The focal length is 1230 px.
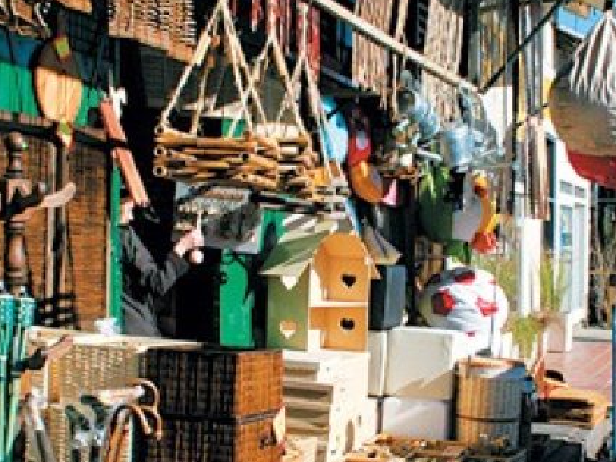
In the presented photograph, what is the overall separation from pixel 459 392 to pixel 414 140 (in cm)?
276

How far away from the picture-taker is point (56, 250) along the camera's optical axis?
7.16m

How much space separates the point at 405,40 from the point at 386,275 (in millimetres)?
2529

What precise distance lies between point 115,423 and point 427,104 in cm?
709

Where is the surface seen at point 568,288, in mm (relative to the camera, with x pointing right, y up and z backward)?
(5301, -1167, -25569)

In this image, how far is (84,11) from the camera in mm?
5928

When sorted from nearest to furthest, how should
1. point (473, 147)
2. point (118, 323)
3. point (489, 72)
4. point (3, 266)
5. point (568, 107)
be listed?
point (3, 266) < point (118, 323) < point (568, 107) < point (473, 147) < point (489, 72)

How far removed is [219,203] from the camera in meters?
9.06

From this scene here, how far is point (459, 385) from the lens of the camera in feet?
32.2

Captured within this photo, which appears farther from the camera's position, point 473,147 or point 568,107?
point 473,147

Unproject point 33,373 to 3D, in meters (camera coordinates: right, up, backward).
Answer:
(-1.30, -0.67, -5.75)

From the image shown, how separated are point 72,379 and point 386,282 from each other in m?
4.82

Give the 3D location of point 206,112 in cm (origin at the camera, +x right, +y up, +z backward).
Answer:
(-66, 77, -798)

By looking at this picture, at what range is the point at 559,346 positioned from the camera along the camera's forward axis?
861 inches

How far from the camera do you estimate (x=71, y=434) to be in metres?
5.16

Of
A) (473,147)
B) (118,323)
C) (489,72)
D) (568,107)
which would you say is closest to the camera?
(118,323)

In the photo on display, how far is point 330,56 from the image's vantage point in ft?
35.7

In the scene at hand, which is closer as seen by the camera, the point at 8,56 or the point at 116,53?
the point at 8,56

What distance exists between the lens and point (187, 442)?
17.2ft

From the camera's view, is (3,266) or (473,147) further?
(473,147)

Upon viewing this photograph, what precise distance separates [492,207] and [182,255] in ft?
23.4

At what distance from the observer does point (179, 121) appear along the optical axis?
29.7ft

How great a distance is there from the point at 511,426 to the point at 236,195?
2.81m
